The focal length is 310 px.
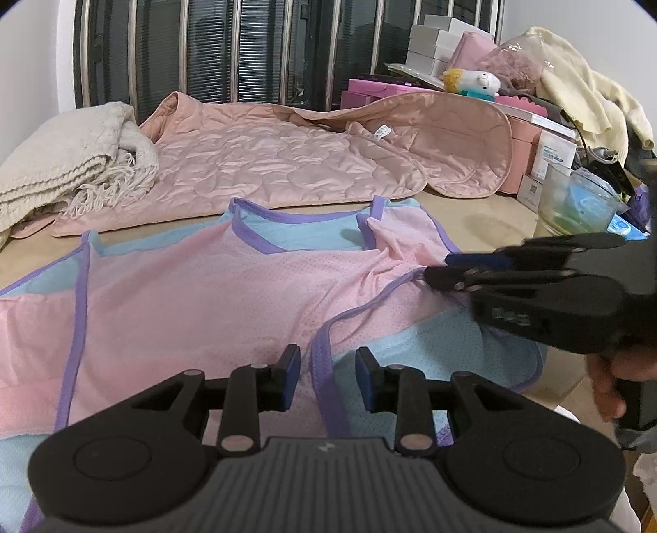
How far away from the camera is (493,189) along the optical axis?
414 mm

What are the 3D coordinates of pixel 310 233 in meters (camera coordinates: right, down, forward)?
(-0.016, -0.042, 0.284)

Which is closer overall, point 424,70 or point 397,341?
point 397,341

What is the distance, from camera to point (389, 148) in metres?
0.455

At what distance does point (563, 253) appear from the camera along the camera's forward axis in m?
0.152

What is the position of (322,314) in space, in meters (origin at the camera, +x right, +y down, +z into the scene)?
(-0.004, 0.024, 0.199)

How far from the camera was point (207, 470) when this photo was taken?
0.049m

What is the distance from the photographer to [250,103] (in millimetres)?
699

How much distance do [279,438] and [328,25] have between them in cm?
93.4

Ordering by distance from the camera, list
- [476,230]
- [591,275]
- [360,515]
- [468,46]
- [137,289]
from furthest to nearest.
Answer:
[468,46]
[476,230]
[137,289]
[591,275]
[360,515]

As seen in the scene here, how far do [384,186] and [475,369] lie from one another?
27.7cm

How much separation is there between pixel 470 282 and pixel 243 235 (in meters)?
0.182

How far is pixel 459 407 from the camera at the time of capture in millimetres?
75

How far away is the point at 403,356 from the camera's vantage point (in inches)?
6.80

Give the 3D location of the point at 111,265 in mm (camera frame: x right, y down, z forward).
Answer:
(-189, -12, 220)

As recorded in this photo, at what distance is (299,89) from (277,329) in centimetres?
84.6

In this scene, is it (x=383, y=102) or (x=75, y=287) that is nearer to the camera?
(x=75, y=287)

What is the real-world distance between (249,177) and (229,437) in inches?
14.69

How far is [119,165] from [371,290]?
14.26 inches

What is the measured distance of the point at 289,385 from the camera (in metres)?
0.103

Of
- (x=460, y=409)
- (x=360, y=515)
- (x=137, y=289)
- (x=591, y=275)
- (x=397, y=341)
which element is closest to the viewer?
(x=360, y=515)

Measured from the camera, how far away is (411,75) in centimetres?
65.8
